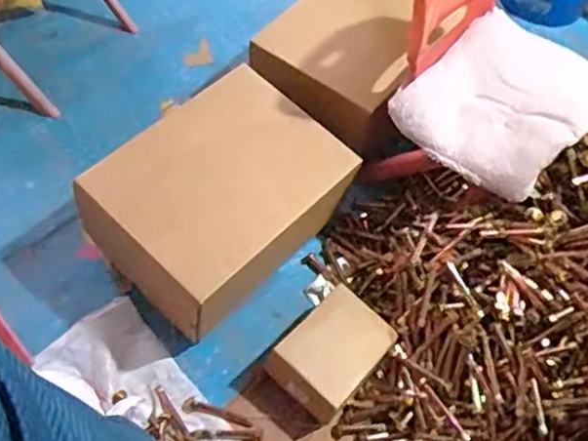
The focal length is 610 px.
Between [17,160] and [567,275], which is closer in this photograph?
[567,275]

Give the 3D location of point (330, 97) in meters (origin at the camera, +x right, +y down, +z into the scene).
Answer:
(0.067, -0.232, 1.160)

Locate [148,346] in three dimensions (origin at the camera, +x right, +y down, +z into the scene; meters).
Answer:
(-0.246, 0.214, 1.025)

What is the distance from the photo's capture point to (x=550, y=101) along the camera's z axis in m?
1.049

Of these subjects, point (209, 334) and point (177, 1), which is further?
point (177, 1)

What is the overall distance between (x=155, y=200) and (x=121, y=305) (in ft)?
0.687

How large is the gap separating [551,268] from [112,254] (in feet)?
2.297

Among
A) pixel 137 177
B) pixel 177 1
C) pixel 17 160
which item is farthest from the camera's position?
pixel 177 1

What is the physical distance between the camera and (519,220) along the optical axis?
1.020m

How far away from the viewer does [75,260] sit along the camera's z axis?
43.00 inches

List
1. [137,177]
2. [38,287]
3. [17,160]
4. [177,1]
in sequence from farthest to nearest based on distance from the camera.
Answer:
[177,1], [17,160], [38,287], [137,177]

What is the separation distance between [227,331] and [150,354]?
137 millimetres

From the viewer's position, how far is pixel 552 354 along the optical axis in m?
0.969

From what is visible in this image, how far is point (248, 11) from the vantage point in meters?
1.519

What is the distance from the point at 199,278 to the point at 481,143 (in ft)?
1.640

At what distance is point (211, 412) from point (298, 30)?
741mm

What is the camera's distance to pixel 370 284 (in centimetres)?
111.9

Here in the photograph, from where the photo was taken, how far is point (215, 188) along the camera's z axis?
97.0cm

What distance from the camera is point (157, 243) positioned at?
0.928m

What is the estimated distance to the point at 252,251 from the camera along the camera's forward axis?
935 mm

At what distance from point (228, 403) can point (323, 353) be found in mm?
182

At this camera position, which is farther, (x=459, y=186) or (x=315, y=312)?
(x=459, y=186)

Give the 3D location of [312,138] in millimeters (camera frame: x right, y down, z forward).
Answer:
(31, -141, 1052)
